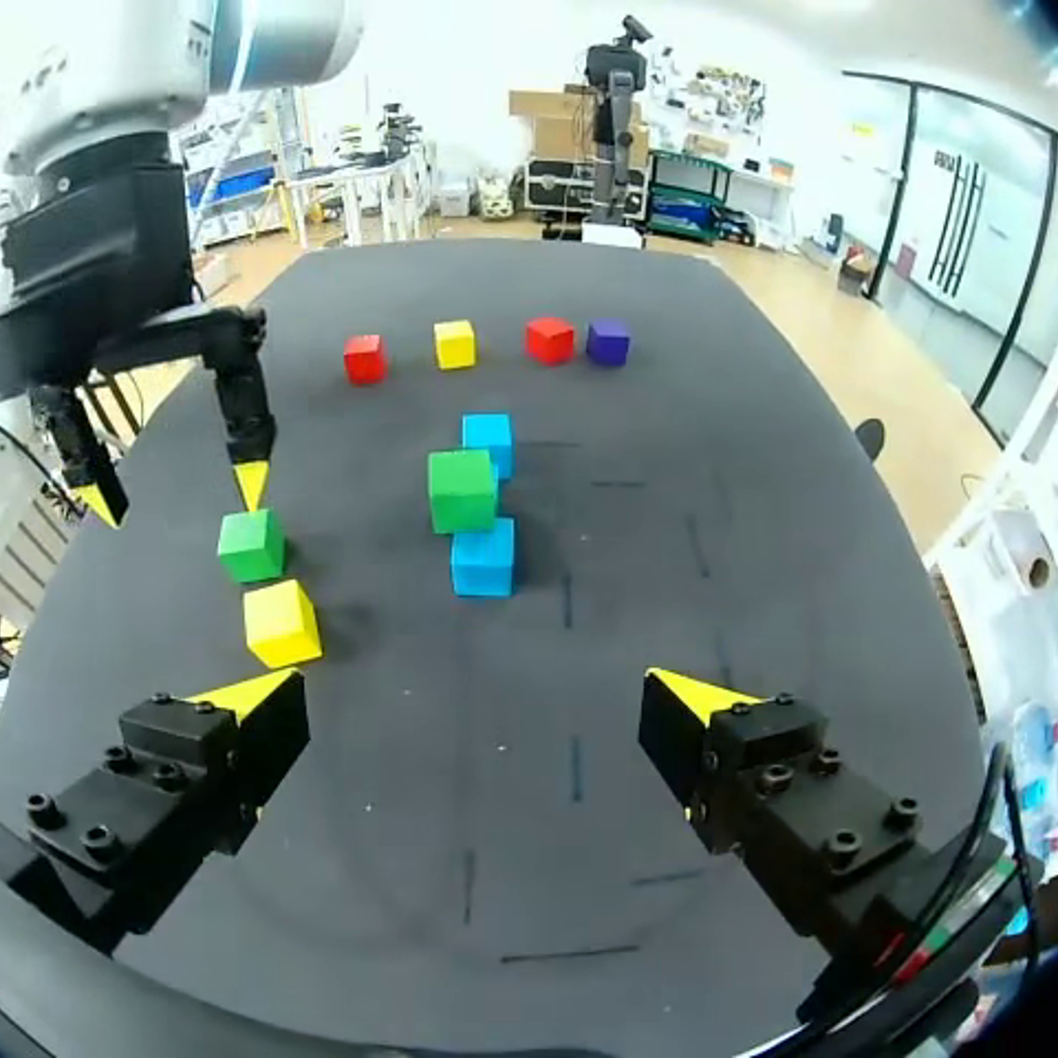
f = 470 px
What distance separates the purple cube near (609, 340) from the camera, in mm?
I'd estimate 373 millimeters.
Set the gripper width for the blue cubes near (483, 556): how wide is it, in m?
About 0.031 meters.
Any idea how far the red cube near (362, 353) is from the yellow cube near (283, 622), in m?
I get 0.240 meters.
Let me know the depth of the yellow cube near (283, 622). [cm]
Close to 19.9 centimeters.
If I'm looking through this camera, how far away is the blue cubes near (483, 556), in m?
Depth: 0.225 meters.
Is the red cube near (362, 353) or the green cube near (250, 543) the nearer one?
It's the green cube.
